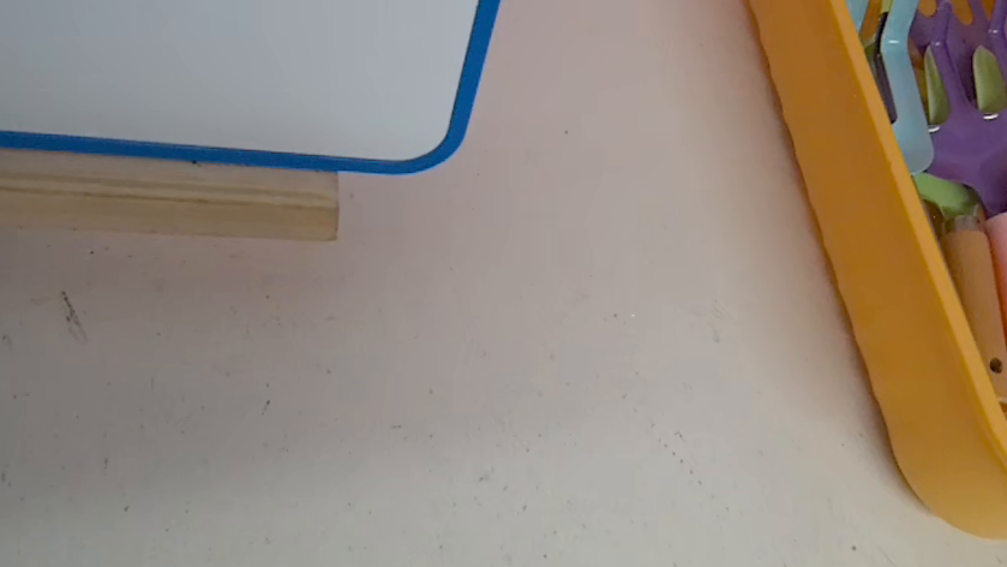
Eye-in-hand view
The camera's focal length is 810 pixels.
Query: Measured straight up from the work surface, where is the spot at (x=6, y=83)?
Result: ~0.060 m.
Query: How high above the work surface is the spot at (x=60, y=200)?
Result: ~0.039 m.
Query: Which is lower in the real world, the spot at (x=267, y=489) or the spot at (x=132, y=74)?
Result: The spot at (x=267, y=489).
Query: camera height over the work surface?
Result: ~0.263 m.
